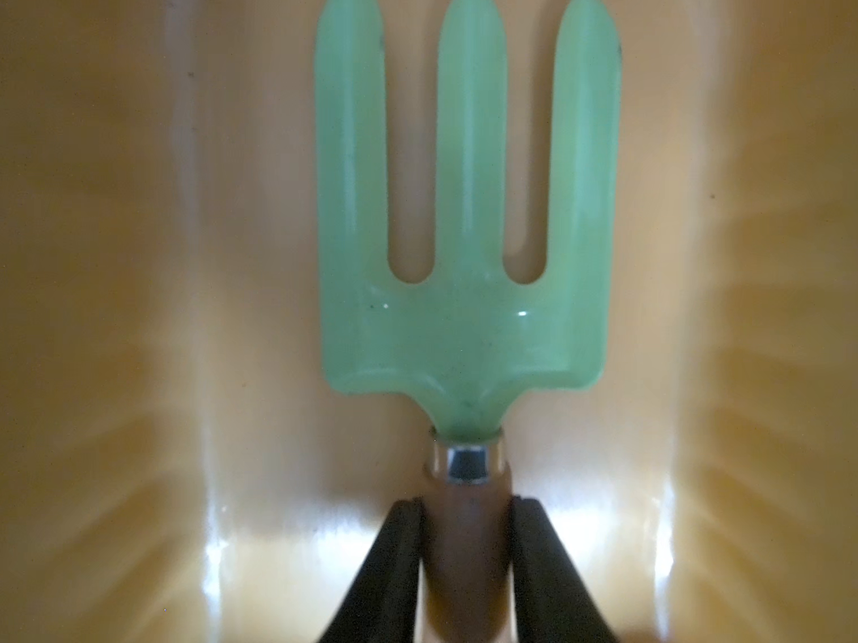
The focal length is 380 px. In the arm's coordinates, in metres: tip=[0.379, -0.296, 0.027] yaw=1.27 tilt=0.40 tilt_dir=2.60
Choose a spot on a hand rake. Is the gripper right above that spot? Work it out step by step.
Hand rake: at (468, 316)
Going straight down, the gripper lands at: (461, 518)
Error right in the picture ≈ 0.001 m
Error up in the picture ≈ 0.047 m
Picture right, in the arm's axes = (cos(yaw), sin(yaw)) = (cos(1.27), sin(1.27)) = (0.296, 0.955)
Picture up, in the arm's axes = (-sin(yaw), cos(yaw)) = (-0.955, 0.296)
Move = error right × picture right + error up × picture up = 0.001 × (0.296, 0.955) + 0.047 × (-0.955, 0.296) = (-0.045, 0.015) m
Goal = tip + move = (0.379, -0.296) + (-0.045, 0.015) = (0.334, -0.281) m
Length of the move = √((-0.045)² + 0.015²) = 0.047 m
Lined up (within 0.02 m)? 0.047 ≥ 0.02, so no
